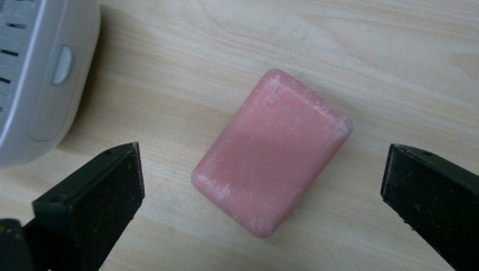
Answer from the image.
longest side of the pink soap bar: 74 mm.
the pink soap bar distance to camera: 119 mm.
the pink soap bar width: 49 mm.
